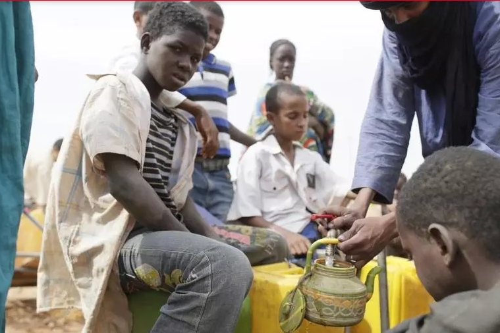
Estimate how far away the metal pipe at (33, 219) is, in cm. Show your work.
Endpoints: (23, 209), (43, 229)
Actual size ~ 22.4 cm
Size in pixels = sqrt((43 - 23)**2 + (229 - 209)**2) = 28 px
Focal length ~ 550 px
Depth = focal length * actual size / size in pixels = 550 * 22.4 / 28 = 440.0 cm
